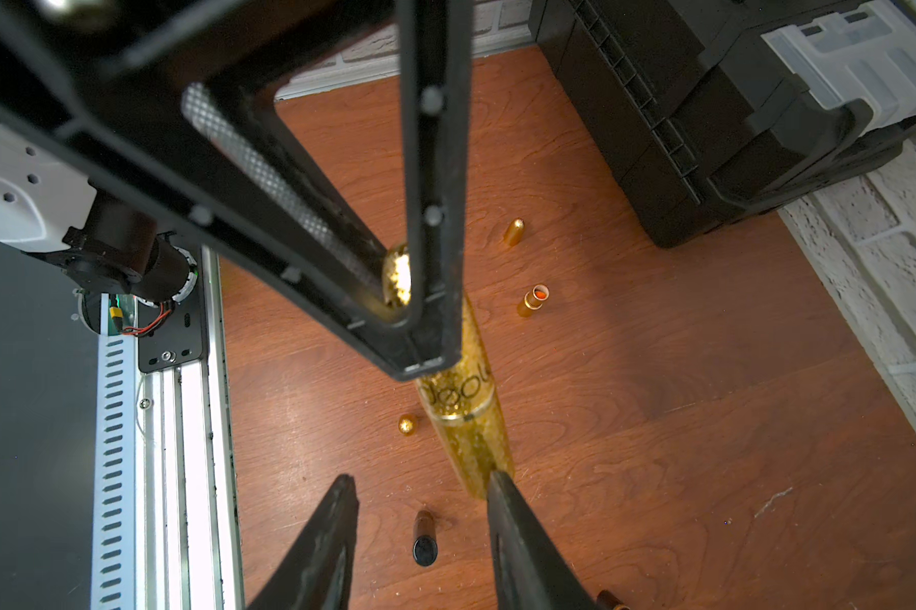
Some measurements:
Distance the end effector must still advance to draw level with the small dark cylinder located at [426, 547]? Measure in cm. In the gripper's forward direction, the gap from the tips to the small dark cylinder located at [426, 547] measures 9.5 centimeters.
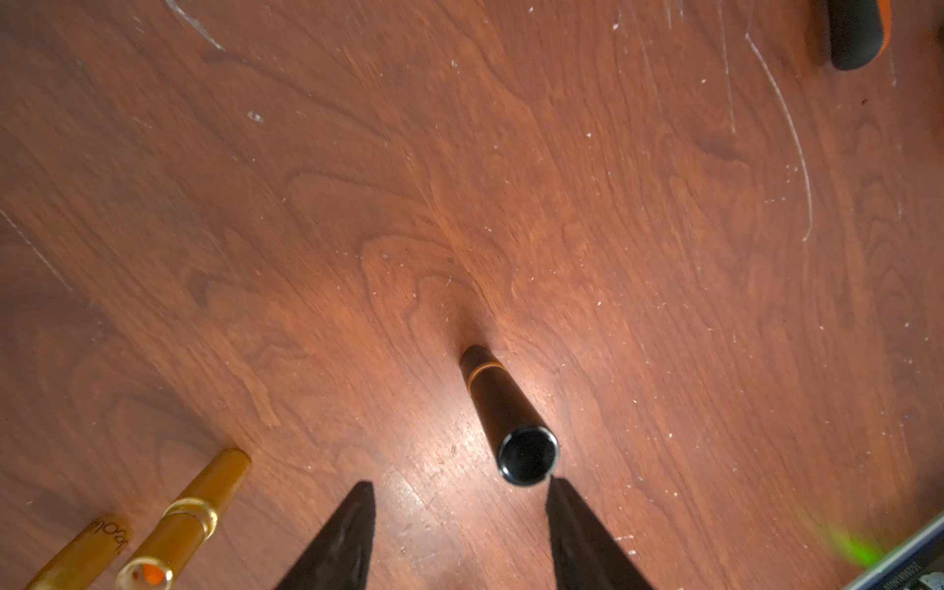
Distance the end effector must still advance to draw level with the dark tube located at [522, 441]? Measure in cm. In the gripper's forward direction, the gap from the tips to the dark tube located at [522, 441] measures 1.1 centimeters.
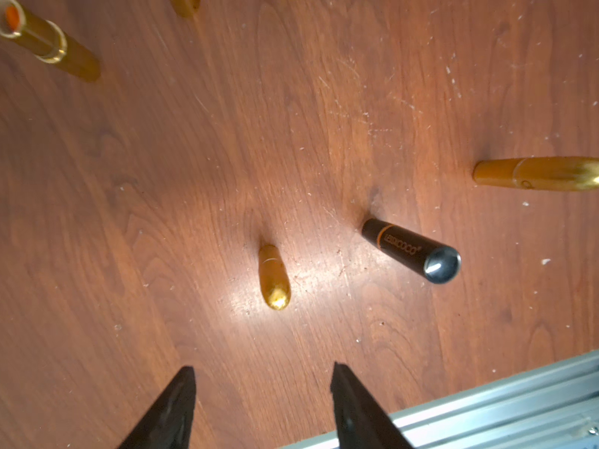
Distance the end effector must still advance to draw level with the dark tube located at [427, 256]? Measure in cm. In the gripper's forward direction, the gap from the tips to the dark tube located at [427, 256] measures 5.2 centimeters.
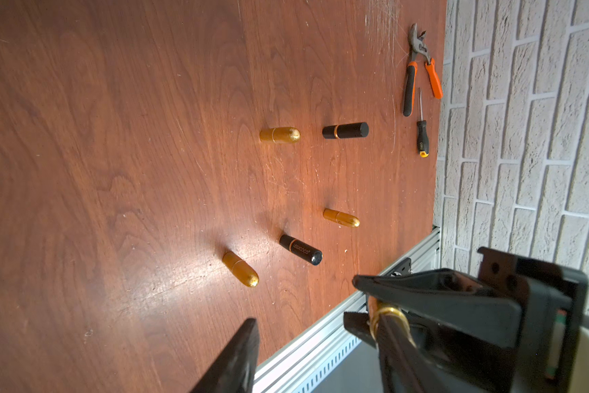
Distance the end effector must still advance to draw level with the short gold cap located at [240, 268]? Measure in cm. In the gripper's forward direction, the gap from the tips to the short gold cap located at [240, 268] measures 14.2 centimeters.
